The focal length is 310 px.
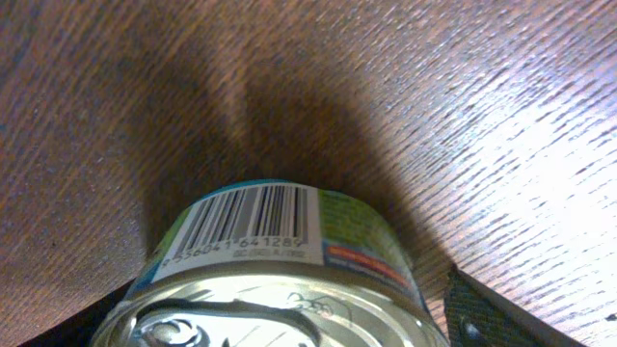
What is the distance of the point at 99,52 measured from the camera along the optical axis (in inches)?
2.59

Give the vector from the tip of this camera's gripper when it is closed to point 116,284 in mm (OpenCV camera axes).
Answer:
(-59, 0, 2)

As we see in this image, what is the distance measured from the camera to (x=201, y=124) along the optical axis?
7.3cm

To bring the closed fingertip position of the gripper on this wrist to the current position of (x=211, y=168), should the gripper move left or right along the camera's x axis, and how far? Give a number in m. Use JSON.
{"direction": "left", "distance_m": 0.023}

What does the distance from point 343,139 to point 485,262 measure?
58 mm

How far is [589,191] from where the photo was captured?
0.079 metres

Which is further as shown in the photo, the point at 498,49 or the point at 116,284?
the point at 116,284

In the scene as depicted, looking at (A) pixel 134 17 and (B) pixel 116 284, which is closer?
(A) pixel 134 17

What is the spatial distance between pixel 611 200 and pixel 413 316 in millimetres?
69

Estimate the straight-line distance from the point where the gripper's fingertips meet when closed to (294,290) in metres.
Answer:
0.046

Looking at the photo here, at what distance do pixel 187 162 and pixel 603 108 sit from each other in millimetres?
97

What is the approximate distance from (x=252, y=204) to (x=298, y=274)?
19 mm

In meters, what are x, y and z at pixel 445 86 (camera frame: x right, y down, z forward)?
(0.031, -0.019, 0.068)

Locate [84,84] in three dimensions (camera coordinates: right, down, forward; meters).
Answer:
(-0.049, -0.020, 0.069)

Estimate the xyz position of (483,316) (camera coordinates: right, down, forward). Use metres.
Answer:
(0.038, 0.031, 0.067)

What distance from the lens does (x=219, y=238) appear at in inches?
2.27

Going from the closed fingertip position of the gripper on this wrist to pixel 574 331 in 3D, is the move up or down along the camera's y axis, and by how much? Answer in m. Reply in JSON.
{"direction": "down", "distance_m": 0.018}

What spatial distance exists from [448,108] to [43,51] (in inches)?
3.49

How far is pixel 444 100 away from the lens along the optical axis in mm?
69

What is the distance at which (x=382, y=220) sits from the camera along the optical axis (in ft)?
0.259

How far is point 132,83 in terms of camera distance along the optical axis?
69 millimetres

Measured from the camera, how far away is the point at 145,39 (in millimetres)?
64

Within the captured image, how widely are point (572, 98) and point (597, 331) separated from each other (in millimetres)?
86

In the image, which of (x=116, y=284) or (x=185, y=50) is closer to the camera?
(x=185, y=50)

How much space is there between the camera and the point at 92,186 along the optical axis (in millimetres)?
81
